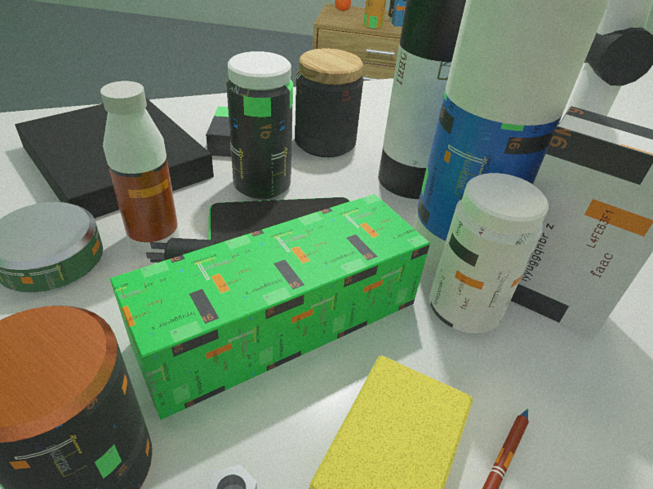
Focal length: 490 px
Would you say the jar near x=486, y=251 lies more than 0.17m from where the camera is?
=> yep
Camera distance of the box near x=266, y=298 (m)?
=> 0.316
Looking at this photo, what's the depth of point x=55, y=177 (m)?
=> 0.468
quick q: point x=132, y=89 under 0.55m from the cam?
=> yep
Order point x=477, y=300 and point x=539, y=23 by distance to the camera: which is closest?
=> point x=539, y=23
